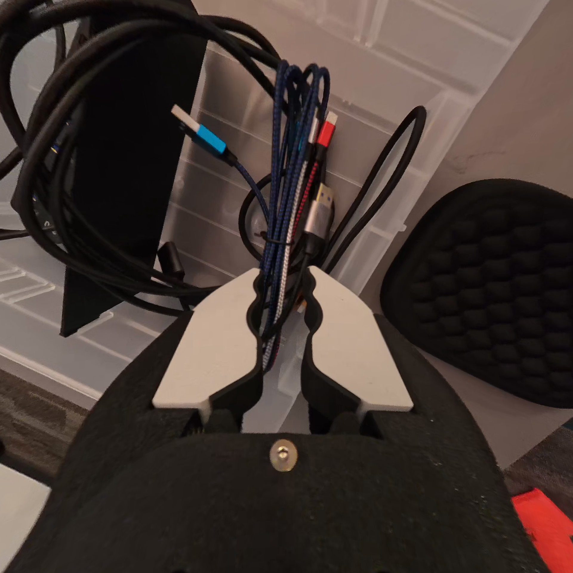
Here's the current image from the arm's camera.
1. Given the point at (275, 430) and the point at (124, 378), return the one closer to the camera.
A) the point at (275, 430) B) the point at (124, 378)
B
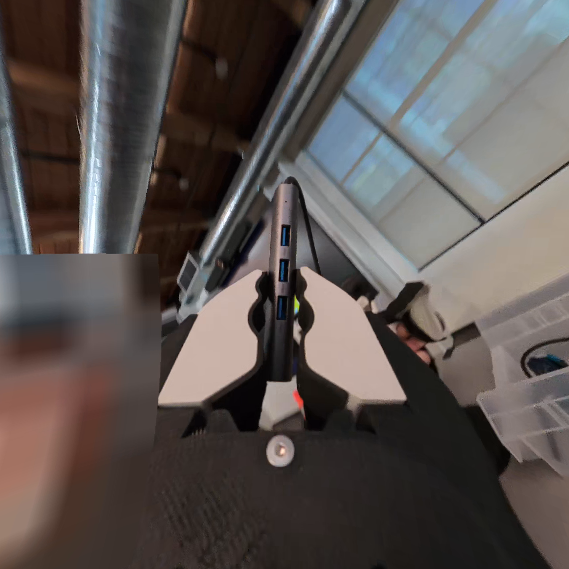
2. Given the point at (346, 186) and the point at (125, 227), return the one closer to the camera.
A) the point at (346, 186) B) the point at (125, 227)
B
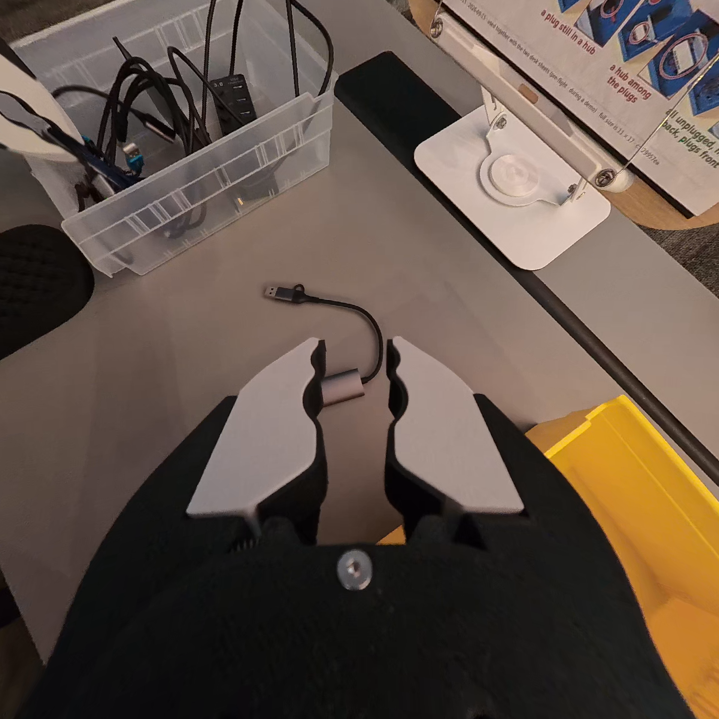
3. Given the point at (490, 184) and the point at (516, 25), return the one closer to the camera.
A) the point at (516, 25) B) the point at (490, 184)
A
